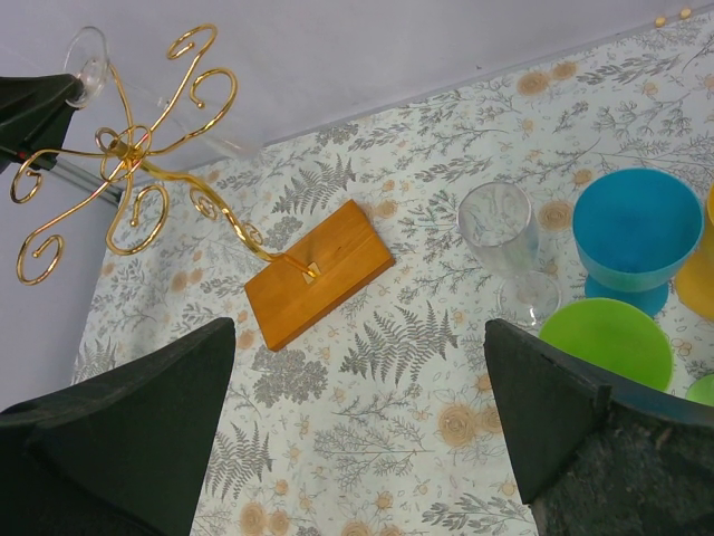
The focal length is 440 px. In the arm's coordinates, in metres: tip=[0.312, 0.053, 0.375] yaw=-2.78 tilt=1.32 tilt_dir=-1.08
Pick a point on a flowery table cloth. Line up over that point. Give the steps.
Flowery table cloth: at (346, 438)
Going straight down, the gripper lands at: (522, 419)
Gap right in the image ≈ -0.206 m
Gap up in the image ≈ -0.012 m
Image right, in the arm's axes = (cos(yaw), sin(yaw)) = (cos(-2.78), sin(-2.78)) = (-0.935, -0.354)
Image up, in the arm's axes = (-sin(yaw), cos(yaw)) = (0.354, -0.935)
Move = gap right * image right + gap up * image up = -0.206 * (-0.935, -0.354) + (-0.012) * (0.354, -0.935) = (0.188, 0.084) m
Goal = tip + move = (0.312, 0.053) + (0.188, 0.084) = (0.500, 0.137) m
Length of the move = sqrt(0.188^2 + 0.084^2) = 0.206 m
Already lined up (within 0.02 m)? 0.206 >= 0.02, so no
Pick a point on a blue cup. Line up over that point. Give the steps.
Blue cup: at (638, 218)
Going straight down, the gripper lands at: (522, 419)
Gap right in the image ≈ 0.132 m
Gap up in the image ≈ 0.146 m
Image right, in the arm's axes = (cos(yaw), sin(yaw)) = (cos(-2.78), sin(-2.78)) = (-0.935, -0.354)
Image up, in the arm's axes = (-sin(yaw), cos(yaw)) = (0.354, -0.935)
Move = gap right * image right + gap up * image up = 0.132 * (-0.935, -0.354) + 0.146 * (0.354, -0.935) = (-0.072, -0.183) m
Goal = tip + move = (0.312, 0.053) + (-0.072, -0.183) = (0.240, -0.130) m
Length of the move = sqrt((-0.072)^2 + (-0.183)^2) = 0.197 m
Already lined up (within 0.02 m)? 0.197 >= 0.02, so no
